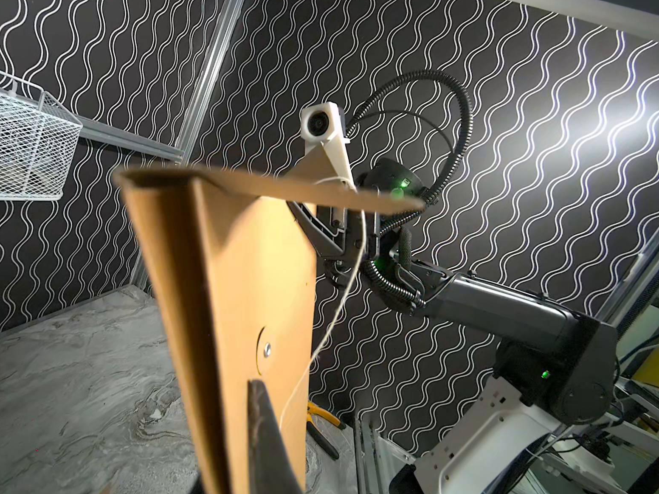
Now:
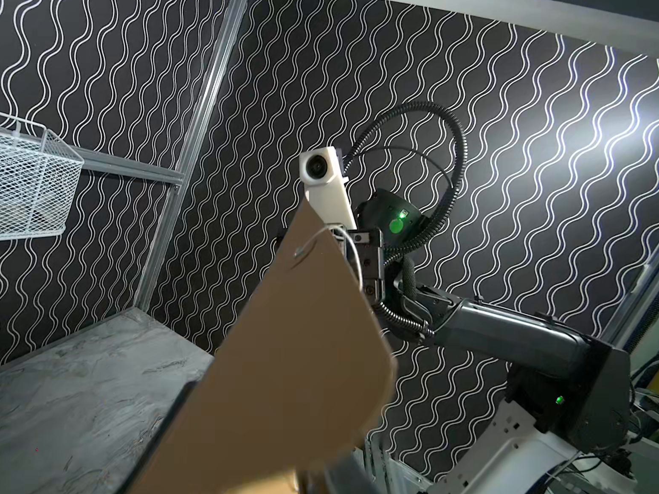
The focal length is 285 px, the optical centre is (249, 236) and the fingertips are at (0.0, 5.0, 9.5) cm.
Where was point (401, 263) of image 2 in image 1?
[398, 233]
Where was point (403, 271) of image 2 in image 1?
[399, 242]
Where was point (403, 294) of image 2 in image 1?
[397, 263]
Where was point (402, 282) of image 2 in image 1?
[398, 252]
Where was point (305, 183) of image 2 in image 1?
[306, 140]
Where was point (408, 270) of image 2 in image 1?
[404, 241]
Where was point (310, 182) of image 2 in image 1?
[310, 139]
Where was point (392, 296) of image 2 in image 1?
[387, 265]
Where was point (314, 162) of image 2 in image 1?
[315, 118]
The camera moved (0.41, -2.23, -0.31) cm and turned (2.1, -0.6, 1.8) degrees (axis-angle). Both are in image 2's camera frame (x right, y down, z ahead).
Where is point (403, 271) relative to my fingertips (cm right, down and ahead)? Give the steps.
In image 1: (399, 242)
Lens distortion: small
Without the rotation = (399, 242) rotated by (-2.1, 0.6, -1.8) degrees = (403, 248)
Shift in y = 248 - 271 = -23 px
Pixels from centre = 248 - 236 = 12 px
Depth = (focal length × move down - pixels from centre × move ahead) / shift = (285 × (-2.23) - 12 × (-0.31)) / (-23) = (-635.55 - (-3.72)) / (-23) = -631.83 / (-23) = 27.5 cm
Right of the camera ≈ 14.8 cm
Down from the camera ≈ 3.2 cm
Offset = (right, down, depth) - fingertips = (14.8, 3.2, 27.5) - (0.0, 5.0, 9.5) = (14.8, -1.8, 18.0) cm
Would the fingertips close on that exact spot? no
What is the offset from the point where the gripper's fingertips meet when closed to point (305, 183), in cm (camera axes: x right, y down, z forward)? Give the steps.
In image 1: (306, 140)
Lens distortion: small, but non-square pixels can throw off triangulation
Depth by eye ≈ 30.0 cm
Right of the camera ≈ 5.9 cm
Down from the camera ≈ -5.2 cm
Offset = (right, down, depth) - fingertips = (5.9, -5.2, 30.0) - (0.0, 5.0, 9.5) = (5.9, -10.2, 20.5) cm
Would the fingertips close on that exact spot? no
